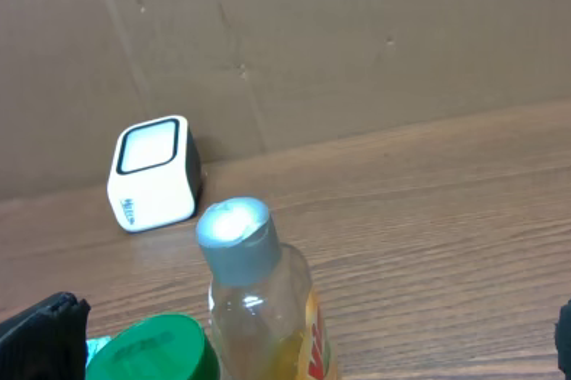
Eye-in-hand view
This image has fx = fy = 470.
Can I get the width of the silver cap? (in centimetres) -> 2.9
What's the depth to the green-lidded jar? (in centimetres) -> 23.3
